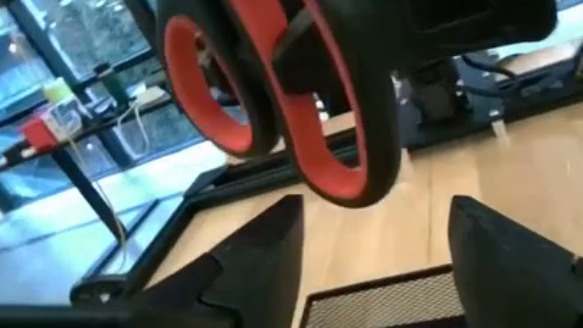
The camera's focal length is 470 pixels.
- How far from the camera would you say the point at (107, 32) is?
- 334 centimeters
- Is the point at (136, 12) more remote from the camera than the point at (366, 189)? Write 1 for yes and 0 for no.
- 1
- what is distance between the point at (107, 32) and the point at (526, 35)
- 360 centimeters
- From the camera, how far is the point at (36, 23)?
- 342 centimeters
- For the log: distance between the point at (448, 269) and the point at (36, 23)?
- 381 centimeters
- What's the camera depth reading for the point at (455, 157)?
- 47 centimeters
- At what distance from the camera does the point at (526, 35) appear?
- 12 centimeters
